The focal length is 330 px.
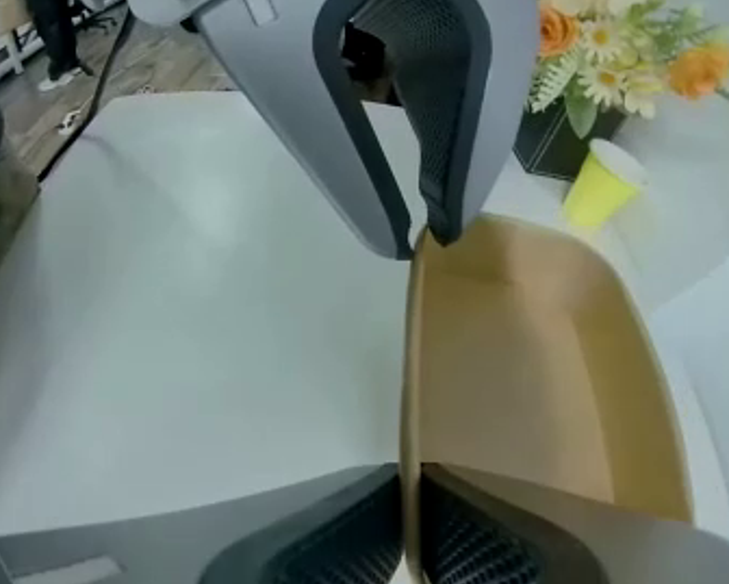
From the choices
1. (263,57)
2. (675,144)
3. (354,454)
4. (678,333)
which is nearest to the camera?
(263,57)

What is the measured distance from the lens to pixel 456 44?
0.081 m

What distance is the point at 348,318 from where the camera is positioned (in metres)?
0.226

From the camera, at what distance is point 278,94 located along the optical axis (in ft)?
0.249

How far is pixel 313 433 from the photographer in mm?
188

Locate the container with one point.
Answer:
(534, 378)

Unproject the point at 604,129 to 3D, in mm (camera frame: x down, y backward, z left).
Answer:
(-198, -307, -278)

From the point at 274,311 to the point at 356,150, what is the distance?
15.8 cm

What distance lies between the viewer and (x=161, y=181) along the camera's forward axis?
271 millimetres

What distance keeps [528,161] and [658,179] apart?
0.498ft

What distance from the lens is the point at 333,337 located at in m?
0.218

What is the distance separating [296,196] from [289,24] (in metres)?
0.211

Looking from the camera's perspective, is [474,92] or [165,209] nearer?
[474,92]

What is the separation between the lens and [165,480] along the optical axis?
6.65 inches

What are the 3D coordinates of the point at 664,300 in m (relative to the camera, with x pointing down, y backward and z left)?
(0.006, -0.248, -0.296)

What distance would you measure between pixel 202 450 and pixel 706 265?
0.417m

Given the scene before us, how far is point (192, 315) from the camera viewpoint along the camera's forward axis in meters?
0.216

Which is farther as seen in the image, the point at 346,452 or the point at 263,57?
the point at 346,452
